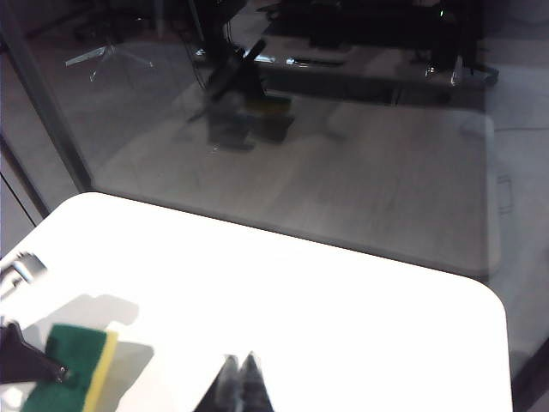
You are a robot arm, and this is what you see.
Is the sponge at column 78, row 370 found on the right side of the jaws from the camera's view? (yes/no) No
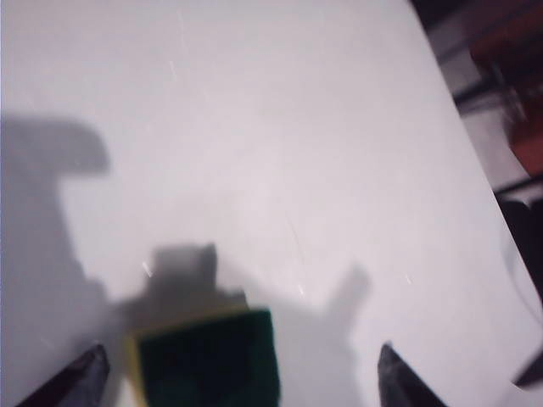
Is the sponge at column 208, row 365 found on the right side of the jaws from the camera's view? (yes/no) No
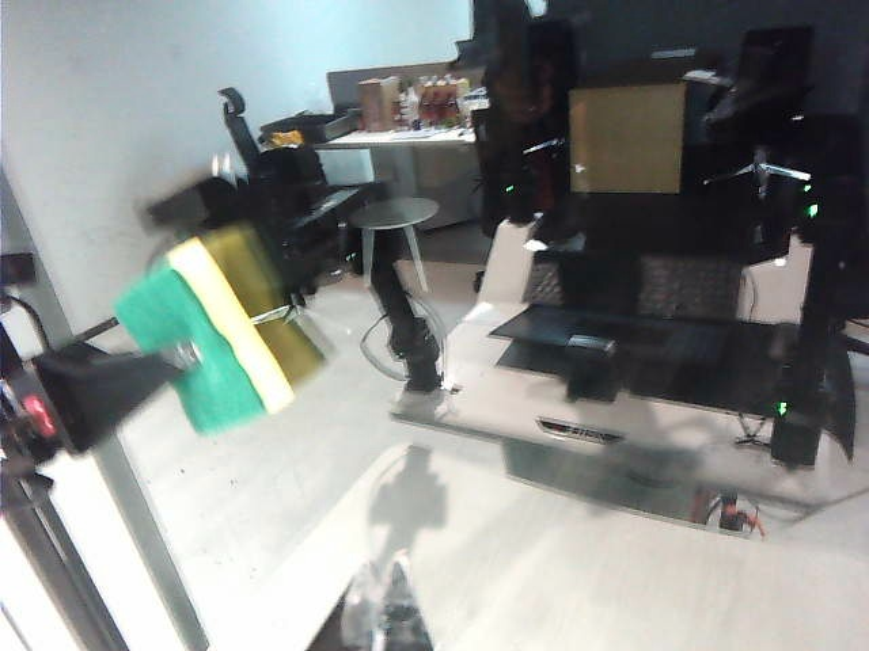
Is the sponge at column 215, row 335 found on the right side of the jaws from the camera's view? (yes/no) No
